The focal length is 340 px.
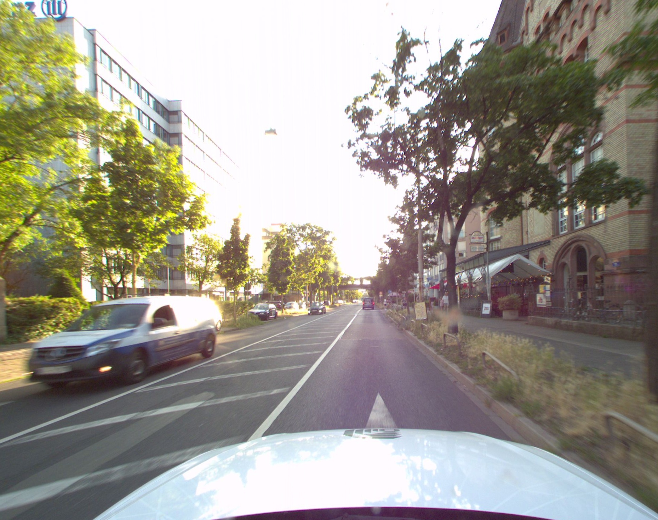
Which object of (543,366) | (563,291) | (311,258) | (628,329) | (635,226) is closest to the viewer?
(543,366)

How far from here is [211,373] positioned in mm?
7338

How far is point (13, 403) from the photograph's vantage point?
6109 mm

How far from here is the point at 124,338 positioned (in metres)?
7.20

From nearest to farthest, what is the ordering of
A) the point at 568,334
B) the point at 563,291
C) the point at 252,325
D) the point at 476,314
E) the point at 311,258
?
1. the point at 568,334
2. the point at 563,291
3. the point at 476,314
4. the point at 252,325
5. the point at 311,258

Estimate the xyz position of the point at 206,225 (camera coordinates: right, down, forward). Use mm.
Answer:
(-5344, -1446, 16350)

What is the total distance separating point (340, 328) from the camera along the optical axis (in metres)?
18.3

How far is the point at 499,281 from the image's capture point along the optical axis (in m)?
26.5

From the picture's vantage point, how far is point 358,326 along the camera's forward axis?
20.1m

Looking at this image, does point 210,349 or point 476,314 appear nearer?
point 210,349

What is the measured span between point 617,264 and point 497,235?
620 inches

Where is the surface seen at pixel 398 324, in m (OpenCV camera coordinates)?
(4.11, 3.71, 19.48)

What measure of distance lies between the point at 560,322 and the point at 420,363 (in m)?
6.72

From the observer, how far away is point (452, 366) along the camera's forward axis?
6736 mm

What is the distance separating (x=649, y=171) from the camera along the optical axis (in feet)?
10.0

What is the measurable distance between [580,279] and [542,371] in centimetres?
2034

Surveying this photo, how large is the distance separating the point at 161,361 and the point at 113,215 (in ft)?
27.4

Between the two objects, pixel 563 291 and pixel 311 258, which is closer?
pixel 563 291

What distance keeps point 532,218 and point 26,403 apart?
24.1 metres

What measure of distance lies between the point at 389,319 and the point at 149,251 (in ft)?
58.9

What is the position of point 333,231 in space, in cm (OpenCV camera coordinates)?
(91, -415, 5451)

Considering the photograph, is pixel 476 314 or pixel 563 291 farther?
pixel 476 314

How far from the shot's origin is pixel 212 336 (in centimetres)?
1034
